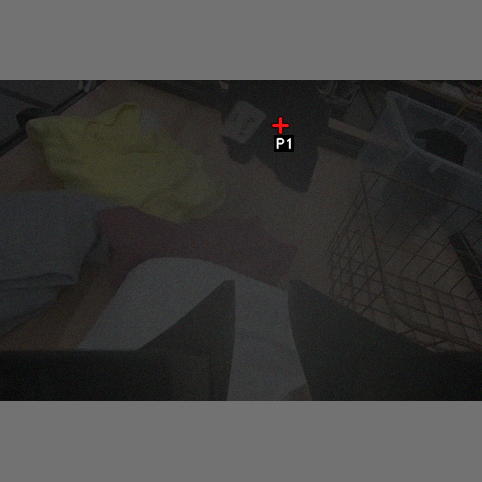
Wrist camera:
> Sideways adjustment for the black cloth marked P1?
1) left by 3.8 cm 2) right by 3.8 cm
2
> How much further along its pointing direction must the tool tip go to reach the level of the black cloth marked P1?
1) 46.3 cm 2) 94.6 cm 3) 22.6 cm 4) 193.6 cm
3
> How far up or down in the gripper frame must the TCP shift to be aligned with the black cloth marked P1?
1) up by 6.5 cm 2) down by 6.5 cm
1
